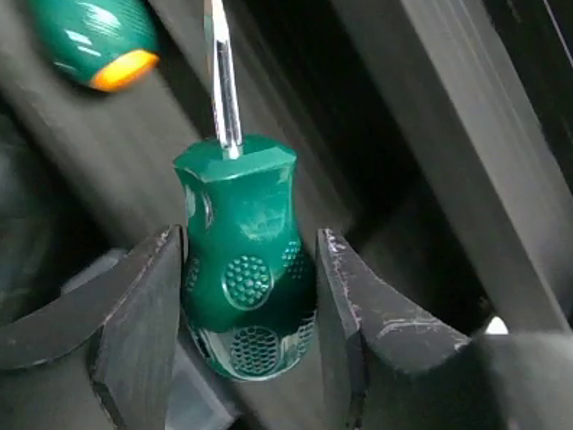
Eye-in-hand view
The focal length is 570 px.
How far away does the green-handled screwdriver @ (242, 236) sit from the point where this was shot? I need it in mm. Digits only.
126
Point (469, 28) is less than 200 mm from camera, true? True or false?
false
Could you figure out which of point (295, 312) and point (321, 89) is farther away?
point (321, 89)
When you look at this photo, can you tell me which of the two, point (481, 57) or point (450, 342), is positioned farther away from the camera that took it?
point (481, 57)
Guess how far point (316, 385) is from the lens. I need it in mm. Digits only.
264
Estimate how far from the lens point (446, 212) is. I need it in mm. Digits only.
222
